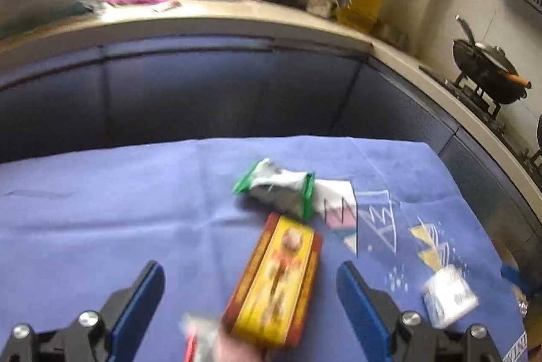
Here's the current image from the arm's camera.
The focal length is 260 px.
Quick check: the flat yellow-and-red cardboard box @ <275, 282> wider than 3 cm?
yes
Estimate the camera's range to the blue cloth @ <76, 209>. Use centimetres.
23.3 cm
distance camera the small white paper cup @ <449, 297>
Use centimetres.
19.7 cm
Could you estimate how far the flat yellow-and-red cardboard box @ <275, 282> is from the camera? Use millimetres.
193 mm
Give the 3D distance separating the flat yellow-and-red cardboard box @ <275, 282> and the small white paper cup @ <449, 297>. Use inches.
7.5 in
